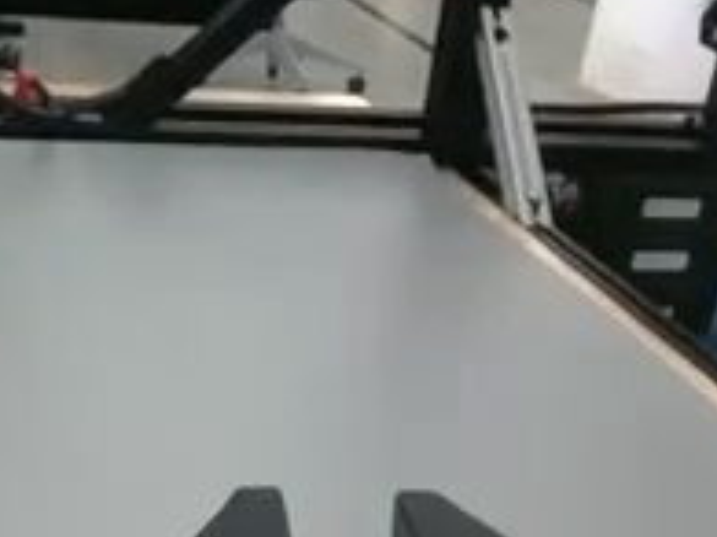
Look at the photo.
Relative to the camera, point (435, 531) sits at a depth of 9.6 centimeters.
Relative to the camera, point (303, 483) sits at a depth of 41.6 centimeters.
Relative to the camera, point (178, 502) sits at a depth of 39.1 centimeters.
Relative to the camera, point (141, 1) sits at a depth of 107.2 centimeters.
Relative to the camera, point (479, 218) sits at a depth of 70.6 centimeters.
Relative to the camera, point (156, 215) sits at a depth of 62.7 centimeters.
